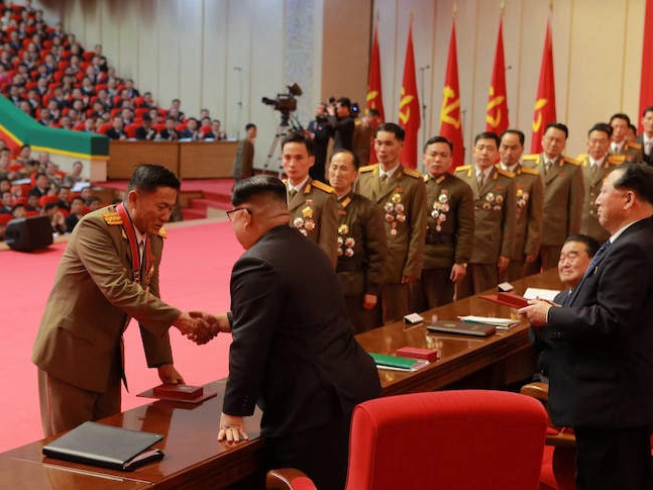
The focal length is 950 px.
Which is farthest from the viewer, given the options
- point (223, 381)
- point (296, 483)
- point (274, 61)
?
point (274, 61)

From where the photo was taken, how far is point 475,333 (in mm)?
3387

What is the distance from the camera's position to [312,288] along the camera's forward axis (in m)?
2.21

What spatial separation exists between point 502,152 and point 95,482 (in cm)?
402

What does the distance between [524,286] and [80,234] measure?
2.41 m

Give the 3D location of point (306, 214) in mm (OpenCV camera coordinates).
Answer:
(-82, -123, 3877)

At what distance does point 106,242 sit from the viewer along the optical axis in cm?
266

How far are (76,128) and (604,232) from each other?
29.6 ft

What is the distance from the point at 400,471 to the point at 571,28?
10.1 meters

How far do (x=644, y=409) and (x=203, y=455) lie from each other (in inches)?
46.1

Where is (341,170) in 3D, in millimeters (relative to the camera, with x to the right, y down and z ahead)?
(64, -320, 4080)

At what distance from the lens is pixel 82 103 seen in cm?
1433

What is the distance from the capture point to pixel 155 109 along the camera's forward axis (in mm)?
14369

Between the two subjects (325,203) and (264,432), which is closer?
(264,432)

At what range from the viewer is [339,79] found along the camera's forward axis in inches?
496

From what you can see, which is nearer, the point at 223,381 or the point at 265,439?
the point at 265,439

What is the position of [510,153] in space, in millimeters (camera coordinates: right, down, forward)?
(1051, -526, 5499)

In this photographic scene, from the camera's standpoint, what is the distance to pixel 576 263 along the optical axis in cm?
330

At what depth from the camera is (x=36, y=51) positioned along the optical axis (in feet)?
51.8

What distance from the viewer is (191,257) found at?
751cm

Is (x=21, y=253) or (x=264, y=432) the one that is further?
(x=21, y=253)

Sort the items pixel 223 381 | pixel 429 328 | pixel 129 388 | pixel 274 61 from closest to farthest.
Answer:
pixel 223 381 < pixel 429 328 < pixel 129 388 < pixel 274 61

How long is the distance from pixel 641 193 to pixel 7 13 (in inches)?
610
